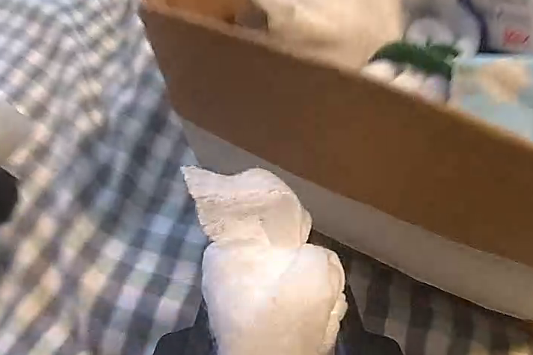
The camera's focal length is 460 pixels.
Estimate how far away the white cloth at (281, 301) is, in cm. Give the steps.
Real size ≈ 2.9 cm
Edges: (208, 312), (343, 292)
Apparent size = √((343 − 208)² + (312 − 292)²) = 136 px
Depth = focal length × real size ÷ apparent size = 460 × 2.9 ÷ 136 = 9.8 cm
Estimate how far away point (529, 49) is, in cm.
16.3
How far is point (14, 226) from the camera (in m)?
0.202
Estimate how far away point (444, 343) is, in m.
0.166
